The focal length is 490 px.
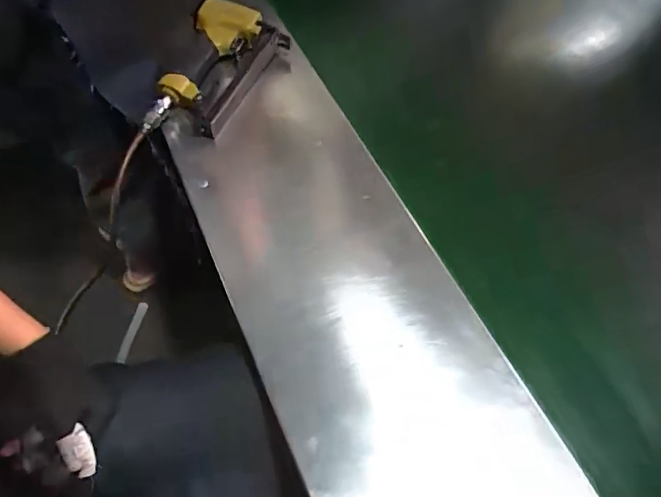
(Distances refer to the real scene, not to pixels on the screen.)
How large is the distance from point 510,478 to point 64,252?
1.068 metres

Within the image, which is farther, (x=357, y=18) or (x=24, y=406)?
(x=357, y=18)

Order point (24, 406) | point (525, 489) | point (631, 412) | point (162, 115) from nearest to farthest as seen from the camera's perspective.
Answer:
point (525, 489)
point (24, 406)
point (631, 412)
point (162, 115)

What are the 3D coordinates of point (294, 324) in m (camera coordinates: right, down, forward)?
(-0.040, 0.075, 0.490)

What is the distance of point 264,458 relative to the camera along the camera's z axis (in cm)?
56.6

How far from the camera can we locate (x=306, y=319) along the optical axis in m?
0.494

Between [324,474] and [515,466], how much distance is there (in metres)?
0.166

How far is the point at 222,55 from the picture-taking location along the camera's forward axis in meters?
0.667

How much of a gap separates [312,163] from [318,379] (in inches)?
13.94

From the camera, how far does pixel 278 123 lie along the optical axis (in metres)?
0.710

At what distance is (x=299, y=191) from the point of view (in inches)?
29.06

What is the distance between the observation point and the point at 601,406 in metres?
0.555

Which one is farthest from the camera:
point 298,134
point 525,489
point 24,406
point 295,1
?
point 295,1

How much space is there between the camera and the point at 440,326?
19.68 inches

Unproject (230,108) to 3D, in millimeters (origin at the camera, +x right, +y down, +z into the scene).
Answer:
(-136, -184, 637)

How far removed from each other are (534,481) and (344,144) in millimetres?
465

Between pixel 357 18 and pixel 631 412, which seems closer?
pixel 631 412

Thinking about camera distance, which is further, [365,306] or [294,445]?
[365,306]

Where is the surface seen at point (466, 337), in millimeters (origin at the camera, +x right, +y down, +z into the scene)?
(127, 85, 495)

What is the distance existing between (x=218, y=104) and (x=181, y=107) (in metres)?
0.048

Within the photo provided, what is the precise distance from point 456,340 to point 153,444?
0.346 m

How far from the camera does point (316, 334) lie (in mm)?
492

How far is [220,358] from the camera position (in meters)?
0.577
